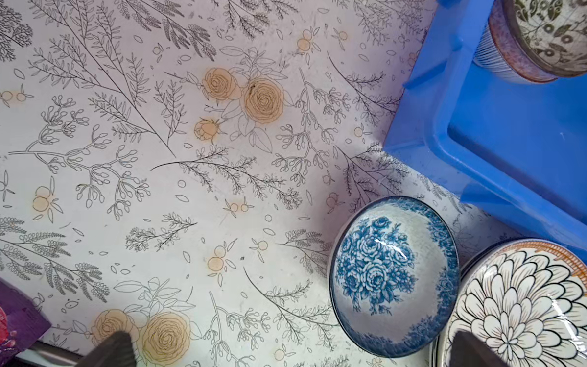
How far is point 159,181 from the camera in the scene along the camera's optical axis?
0.273 m

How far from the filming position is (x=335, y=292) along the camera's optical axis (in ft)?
0.863

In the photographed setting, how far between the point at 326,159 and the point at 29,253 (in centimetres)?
24.6

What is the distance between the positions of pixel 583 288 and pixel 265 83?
1.210 feet

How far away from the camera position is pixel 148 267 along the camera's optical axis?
271 mm

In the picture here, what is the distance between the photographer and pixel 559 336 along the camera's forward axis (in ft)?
1.162

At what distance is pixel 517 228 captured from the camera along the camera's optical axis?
346 millimetres

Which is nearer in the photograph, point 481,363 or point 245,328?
point 481,363

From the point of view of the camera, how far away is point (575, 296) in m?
0.342

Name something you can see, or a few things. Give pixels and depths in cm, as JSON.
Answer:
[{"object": "blue-speckled bowl", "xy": [392, 276], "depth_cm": 31.2}, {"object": "purple-striped bowl", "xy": [499, 57], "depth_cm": 28.4}]

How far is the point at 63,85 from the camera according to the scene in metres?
0.255

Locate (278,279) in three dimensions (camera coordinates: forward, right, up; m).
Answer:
(0.298, -0.014, -0.079)

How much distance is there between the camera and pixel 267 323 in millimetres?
295

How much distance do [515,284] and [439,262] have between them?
119 millimetres

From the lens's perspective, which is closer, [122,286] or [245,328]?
[122,286]

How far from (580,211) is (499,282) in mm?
146

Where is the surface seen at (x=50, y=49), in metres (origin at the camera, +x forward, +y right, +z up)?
(0.253, -0.191, 0.099)
